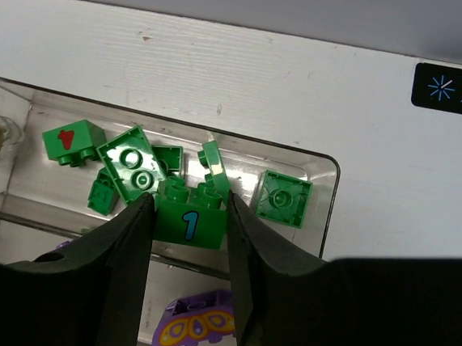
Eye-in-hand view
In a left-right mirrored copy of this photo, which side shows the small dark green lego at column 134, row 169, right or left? Right
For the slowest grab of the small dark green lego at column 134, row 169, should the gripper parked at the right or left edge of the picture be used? Right
